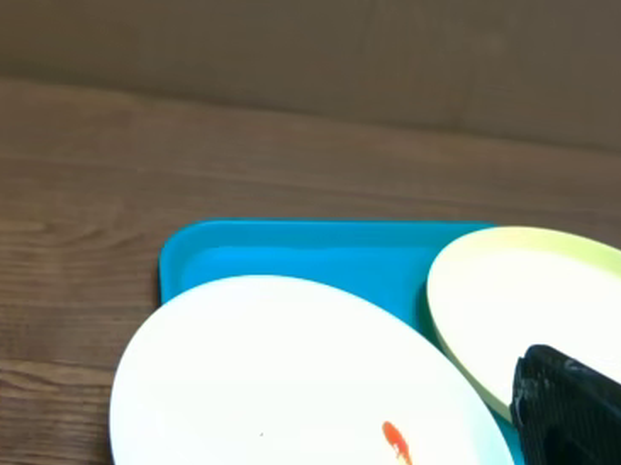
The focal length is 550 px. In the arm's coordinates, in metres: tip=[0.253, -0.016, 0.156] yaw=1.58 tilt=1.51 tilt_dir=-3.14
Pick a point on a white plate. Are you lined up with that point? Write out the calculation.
White plate: at (297, 384)
Where the gripper would land if lowered vertically: below the picture
Error right in the picture: about 0.052 m
Error up in the picture: about 0.127 m
Picture right, in the arm's axes = (cos(yaw), sin(yaw)) = (cos(1.58), sin(1.58)) = (-0.009, 1.000)
Picture up, in the arm's axes = (-sin(yaw), cos(yaw)) = (-1.000, -0.009)
Move = error right * picture right + error up * picture up = 0.052 * (-0.009, 1.000) + 0.127 * (-1.000, -0.009) = (-0.127, 0.051) m
Target = tip + move = (0.253, -0.016) + (-0.127, 0.051) = (0.126, 0.035) m
Distance to move = sqrt((-0.127)^2 + 0.051^2) = 0.137 m
Lined up (within 0.02 m)? 0.137 >= 0.02, so no
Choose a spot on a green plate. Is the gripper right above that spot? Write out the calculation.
Green plate: at (586, 316)
Where the gripper would land if lowered vertically: below the picture
Error right in the picture: about 0.250 m
Error up in the picture: about 0.201 m
Picture right, in the arm's axes = (cos(yaw), sin(yaw)) = (cos(1.58), sin(1.58)) = (-0.009, 1.000)
Picture up, in the arm's axes = (-sin(yaw), cos(yaw)) = (-1.000, -0.009)
Move = error right * picture right + error up * picture up = 0.250 * (-0.009, 1.000) + 0.201 * (-1.000, -0.009) = (-0.203, 0.248) m
Target = tip + move = (0.253, -0.016) + (-0.203, 0.248) = (0.050, 0.232) m
Distance to move = sqrt((-0.203)^2 + 0.248^2) = 0.320 m
Lined up (within 0.02 m)? 0.320 >= 0.02, so no
